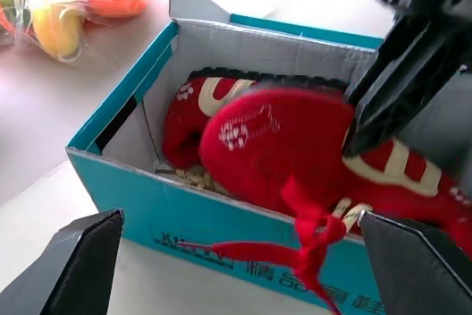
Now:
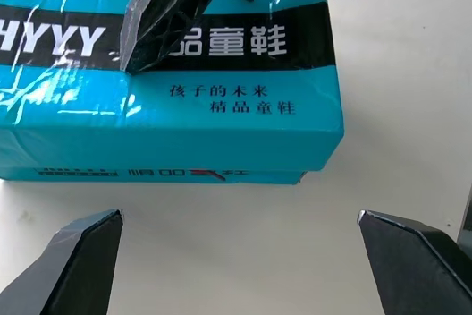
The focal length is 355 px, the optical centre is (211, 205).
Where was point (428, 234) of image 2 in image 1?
on the gripper
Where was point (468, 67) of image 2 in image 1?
out of view
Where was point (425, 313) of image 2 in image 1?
on the gripper
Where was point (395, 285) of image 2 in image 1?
on the gripper
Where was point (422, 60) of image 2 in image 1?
out of view
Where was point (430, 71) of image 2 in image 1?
out of view
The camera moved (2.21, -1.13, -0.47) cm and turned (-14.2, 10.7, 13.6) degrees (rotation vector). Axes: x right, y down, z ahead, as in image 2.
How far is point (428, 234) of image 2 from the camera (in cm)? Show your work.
Same point in image 1: it moves with the camera, so can't triangulate
Estimated depth: about 7.8 cm
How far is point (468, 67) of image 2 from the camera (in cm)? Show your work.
Same point in image 1: out of view, so can't triangulate
Estimated depth: about 23.7 cm
